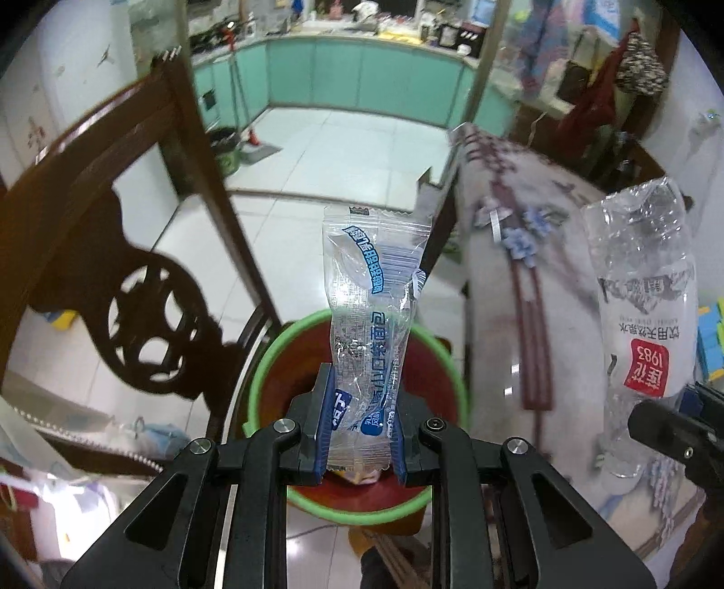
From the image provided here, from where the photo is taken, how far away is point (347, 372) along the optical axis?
10.3cm

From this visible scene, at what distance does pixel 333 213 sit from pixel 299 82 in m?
2.620

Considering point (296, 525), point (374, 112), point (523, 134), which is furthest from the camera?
point (374, 112)

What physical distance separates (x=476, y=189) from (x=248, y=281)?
0.402 metres

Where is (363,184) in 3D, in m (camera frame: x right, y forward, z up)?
(0.037, 1.507, 0.652)

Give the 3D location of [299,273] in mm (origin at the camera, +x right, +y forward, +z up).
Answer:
(-244, 1153, 104)

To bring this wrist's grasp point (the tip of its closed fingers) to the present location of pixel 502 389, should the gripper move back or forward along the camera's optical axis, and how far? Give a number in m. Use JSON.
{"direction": "forward", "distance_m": 0.093}

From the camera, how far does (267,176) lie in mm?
1491

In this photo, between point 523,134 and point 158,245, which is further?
point 158,245

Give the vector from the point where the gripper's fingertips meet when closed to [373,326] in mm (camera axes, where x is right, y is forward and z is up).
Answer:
(7, -19, 23)

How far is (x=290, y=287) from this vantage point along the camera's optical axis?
1114 mm

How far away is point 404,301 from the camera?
117 mm

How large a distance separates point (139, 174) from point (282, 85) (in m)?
1.710

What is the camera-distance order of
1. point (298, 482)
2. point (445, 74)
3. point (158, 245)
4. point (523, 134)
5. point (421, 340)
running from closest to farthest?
1. point (298, 482)
2. point (421, 340)
3. point (523, 134)
4. point (158, 245)
5. point (445, 74)

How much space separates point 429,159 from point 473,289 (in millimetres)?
1798

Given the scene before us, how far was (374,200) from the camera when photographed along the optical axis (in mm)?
1437

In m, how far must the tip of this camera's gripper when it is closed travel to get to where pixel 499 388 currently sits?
0.172

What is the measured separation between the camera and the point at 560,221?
36.6 centimetres

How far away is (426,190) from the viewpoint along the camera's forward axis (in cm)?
106.6

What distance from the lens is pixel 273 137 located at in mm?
1761

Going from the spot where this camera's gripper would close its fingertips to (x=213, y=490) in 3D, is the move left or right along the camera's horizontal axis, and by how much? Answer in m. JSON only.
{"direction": "left", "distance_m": 0.037}

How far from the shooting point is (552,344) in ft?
0.804

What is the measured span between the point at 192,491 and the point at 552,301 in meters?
0.360

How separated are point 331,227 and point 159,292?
255mm

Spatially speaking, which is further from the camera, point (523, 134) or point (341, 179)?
point (341, 179)

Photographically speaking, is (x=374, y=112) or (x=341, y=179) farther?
(x=374, y=112)

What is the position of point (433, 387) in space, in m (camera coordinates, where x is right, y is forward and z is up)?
(0.098, 0.333, -0.113)
